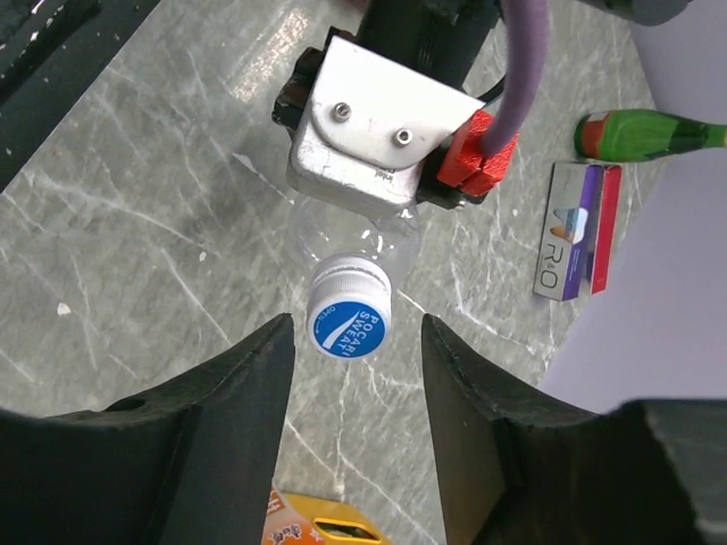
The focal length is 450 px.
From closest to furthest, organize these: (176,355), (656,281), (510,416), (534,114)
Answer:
(510,416) → (176,355) → (534,114) → (656,281)

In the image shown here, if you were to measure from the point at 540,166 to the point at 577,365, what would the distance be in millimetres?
339

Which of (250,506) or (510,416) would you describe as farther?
(250,506)

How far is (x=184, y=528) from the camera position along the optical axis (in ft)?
0.24

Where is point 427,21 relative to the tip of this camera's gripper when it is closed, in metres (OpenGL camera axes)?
(0.029, 0.122, -0.036)

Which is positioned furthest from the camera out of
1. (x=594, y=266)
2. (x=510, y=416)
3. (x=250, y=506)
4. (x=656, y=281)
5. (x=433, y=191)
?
(x=656, y=281)

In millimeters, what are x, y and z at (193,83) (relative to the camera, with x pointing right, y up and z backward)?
(-137, 143, -340)

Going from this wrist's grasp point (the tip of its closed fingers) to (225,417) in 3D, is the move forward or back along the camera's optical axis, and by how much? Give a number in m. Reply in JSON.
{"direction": "back", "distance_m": 0.067}

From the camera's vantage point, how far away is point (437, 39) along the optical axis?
18.8 centimetres

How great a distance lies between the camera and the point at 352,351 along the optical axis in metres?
0.16

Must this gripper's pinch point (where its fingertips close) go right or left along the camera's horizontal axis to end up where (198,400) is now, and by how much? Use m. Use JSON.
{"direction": "left", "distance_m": 0.025}

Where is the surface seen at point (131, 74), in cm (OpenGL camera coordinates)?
(-17.2, 14.0, -31.7)

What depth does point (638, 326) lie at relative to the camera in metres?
0.69

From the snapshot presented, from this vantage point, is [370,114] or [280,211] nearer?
[370,114]

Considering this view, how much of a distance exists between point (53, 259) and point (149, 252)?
6.3 cm

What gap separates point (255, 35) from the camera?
356 millimetres

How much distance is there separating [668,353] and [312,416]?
52.1cm

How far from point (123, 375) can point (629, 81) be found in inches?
29.79

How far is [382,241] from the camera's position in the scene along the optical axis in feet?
0.62

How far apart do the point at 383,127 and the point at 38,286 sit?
1.006ft

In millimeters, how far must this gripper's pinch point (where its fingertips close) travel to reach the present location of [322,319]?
15

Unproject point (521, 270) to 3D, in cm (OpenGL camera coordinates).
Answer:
(21.0, -0.1, -62.5)

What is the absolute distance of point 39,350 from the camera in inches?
12.82

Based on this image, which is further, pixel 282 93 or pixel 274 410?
pixel 282 93

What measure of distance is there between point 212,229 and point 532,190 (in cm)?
41.8

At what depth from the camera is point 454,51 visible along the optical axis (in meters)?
0.19

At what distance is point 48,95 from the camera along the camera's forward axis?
0.979 feet
